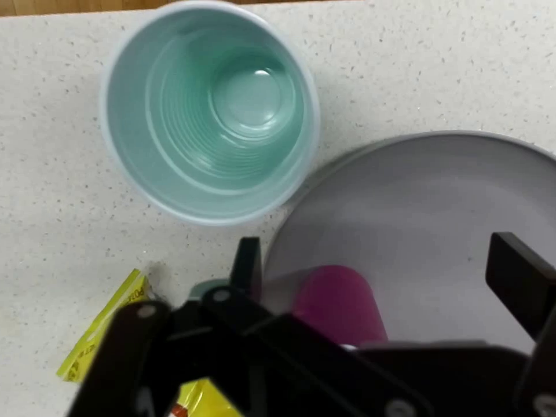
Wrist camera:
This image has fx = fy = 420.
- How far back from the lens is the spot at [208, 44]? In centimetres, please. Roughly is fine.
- ~23 cm
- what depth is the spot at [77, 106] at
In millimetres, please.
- ~302 mm
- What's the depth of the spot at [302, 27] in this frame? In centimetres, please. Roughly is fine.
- ~27 cm
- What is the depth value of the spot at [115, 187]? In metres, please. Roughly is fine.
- ~0.32 m
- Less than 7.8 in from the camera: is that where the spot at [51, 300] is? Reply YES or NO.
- NO
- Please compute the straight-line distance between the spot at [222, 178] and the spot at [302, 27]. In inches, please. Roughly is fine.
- ~5 in
